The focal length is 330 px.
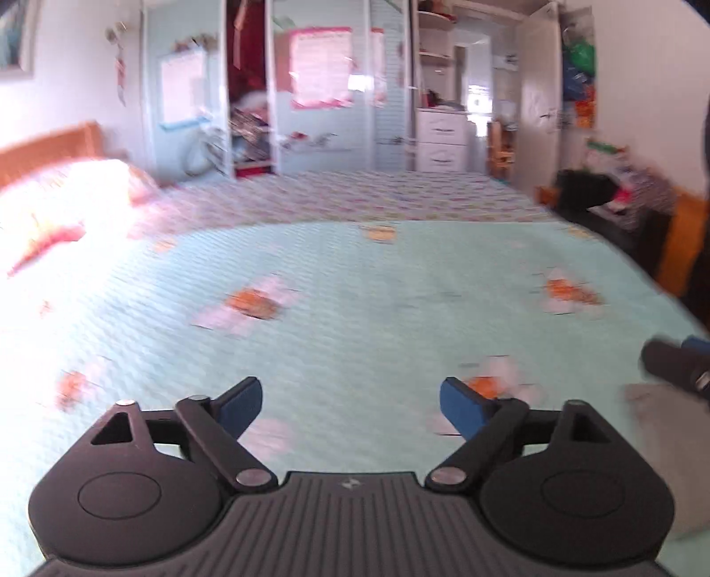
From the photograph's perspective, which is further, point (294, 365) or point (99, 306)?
point (99, 306)

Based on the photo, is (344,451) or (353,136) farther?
(353,136)

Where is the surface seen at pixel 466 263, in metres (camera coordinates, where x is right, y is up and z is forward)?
(0.223, 0.071, 0.601)

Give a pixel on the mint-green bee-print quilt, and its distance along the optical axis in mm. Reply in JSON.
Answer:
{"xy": [355, 289], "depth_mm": 534}

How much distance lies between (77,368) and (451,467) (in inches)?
20.86

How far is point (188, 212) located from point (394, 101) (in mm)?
1764

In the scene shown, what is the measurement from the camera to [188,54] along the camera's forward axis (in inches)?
68.70

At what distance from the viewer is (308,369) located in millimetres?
375

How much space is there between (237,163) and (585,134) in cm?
266.6

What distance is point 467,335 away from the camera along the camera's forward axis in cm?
41.6

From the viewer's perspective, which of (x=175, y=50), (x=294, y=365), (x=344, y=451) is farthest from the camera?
(x=175, y=50)

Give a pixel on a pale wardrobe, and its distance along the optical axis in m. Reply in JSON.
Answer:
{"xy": [311, 89], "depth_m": 1.985}

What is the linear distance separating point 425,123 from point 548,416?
8.099 feet

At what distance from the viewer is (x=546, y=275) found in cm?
54.9

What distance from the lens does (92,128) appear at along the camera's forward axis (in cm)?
132.0

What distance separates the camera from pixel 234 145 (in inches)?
87.49

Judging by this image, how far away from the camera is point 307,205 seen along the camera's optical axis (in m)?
0.973

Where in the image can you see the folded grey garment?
(657, 413)

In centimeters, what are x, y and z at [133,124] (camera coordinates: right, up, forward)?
(-168.1, 137.5, 189.4)

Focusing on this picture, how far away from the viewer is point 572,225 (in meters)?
0.783
